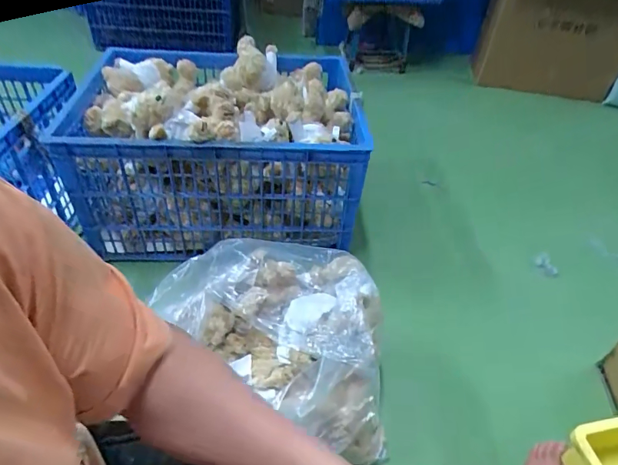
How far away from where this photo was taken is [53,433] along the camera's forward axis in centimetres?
26.4

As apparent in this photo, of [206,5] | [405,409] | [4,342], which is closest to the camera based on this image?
[4,342]

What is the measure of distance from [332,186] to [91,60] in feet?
2.838

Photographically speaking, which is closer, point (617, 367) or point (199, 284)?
point (199, 284)

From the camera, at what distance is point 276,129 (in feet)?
3.845

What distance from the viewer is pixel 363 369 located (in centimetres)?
86.2

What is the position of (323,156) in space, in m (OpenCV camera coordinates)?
(0.036, -0.192, 1.085)

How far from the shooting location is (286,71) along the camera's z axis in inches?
57.90

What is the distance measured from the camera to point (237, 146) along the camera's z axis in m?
1.055

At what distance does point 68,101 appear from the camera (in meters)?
1.319

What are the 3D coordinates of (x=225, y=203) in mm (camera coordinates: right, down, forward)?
(-241, -83, 1232)

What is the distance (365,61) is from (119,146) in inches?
71.47

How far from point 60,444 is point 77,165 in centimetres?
102.3

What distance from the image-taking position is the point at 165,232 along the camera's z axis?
128.2 centimetres

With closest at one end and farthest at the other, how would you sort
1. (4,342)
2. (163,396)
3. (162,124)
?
(4,342) < (163,396) < (162,124)

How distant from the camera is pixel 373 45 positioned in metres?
2.183

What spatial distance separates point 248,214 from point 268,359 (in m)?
0.471

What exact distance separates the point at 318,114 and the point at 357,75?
159.4 centimetres

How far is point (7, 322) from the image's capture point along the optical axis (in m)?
0.235

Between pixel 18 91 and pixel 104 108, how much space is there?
0.420 metres

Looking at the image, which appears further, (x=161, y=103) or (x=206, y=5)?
(x=206, y=5)

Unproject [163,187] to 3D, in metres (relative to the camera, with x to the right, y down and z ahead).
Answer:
(-0.400, -0.123, 1.172)

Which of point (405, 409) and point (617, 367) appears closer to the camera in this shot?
point (617, 367)
